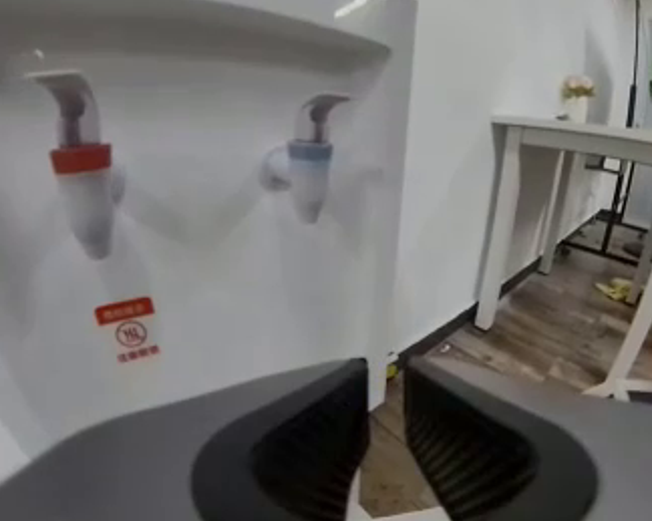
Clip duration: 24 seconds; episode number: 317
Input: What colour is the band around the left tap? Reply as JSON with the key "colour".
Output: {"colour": "red"}
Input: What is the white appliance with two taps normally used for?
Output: dispensing drinking water
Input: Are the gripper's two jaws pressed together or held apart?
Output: The two jaws are held apart with a gap between them.
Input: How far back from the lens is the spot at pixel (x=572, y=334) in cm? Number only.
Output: 91.9
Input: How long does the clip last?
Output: The clip lasts 24 seconds.
